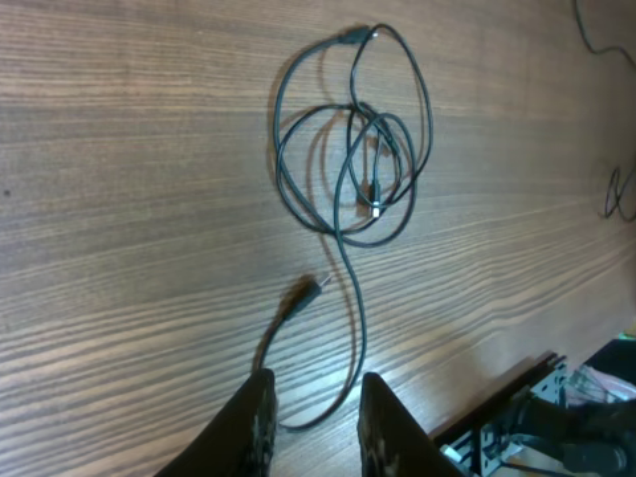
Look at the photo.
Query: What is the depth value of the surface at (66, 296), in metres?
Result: 0.244 metres
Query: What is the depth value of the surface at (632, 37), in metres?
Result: 0.729 metres
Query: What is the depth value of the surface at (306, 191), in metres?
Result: 0.340 metres
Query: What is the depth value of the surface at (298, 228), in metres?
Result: 0.338 metres
